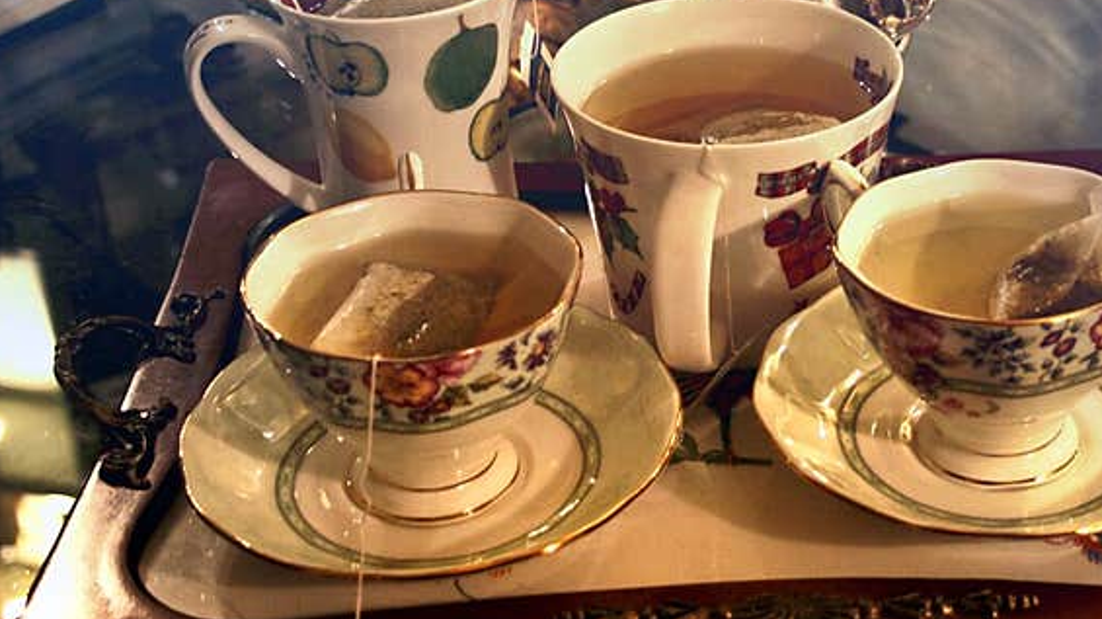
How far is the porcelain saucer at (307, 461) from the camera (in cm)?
48.3
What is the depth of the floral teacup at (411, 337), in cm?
46.4
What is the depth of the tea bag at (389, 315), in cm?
46.2
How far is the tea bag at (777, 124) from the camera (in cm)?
53.3
